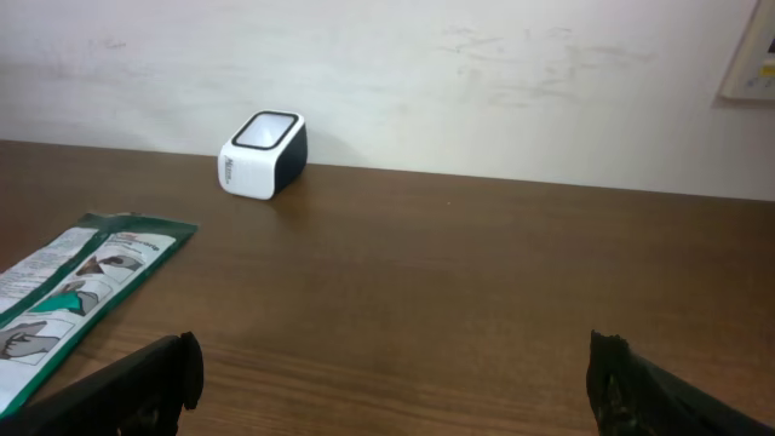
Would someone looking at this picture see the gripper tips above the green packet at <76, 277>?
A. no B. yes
A

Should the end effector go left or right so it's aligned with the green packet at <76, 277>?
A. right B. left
B

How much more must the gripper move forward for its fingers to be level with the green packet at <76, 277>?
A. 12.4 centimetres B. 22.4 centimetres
B

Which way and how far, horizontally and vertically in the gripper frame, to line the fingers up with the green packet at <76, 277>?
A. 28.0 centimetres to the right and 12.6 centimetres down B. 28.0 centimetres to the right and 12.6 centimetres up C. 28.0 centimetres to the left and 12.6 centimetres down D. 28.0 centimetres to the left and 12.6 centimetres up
C

